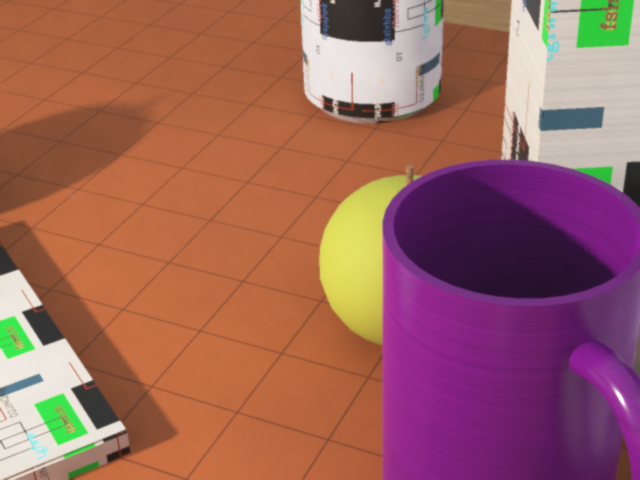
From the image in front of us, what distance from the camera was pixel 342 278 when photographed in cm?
39.7

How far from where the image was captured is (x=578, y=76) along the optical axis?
39.7 cm

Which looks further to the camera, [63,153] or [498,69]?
[498,69]

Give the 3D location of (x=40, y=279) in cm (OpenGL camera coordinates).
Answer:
(-11.3, -1.6, -46.7)

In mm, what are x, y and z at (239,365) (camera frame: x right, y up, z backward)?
(-29, -46, -419)

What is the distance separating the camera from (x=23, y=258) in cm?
48.0

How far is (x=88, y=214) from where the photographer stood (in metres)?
0.507

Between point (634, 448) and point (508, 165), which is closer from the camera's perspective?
point (634, 448)

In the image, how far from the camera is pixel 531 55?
0.416 meters

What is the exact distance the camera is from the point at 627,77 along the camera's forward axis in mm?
398

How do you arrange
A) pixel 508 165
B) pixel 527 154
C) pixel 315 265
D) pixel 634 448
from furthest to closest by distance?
pixel 315 265 > pixel 527 154 > pixel 508 165 > pixel 634 448

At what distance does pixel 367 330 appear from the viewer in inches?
15.85

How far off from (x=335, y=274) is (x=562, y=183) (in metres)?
0.097

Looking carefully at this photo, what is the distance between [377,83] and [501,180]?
22.0cm

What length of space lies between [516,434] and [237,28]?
419mm

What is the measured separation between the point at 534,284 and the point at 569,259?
0.054 feet

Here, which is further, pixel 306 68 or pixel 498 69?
pixel 498 69

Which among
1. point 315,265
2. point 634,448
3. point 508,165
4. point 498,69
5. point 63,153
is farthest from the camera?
point 498,69

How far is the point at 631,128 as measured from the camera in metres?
0.410

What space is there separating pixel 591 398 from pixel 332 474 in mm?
102

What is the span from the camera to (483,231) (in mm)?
350

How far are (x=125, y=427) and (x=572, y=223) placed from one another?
0.165 meters

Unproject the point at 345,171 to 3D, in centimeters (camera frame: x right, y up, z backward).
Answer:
(1.2, 3.2, -53.1)
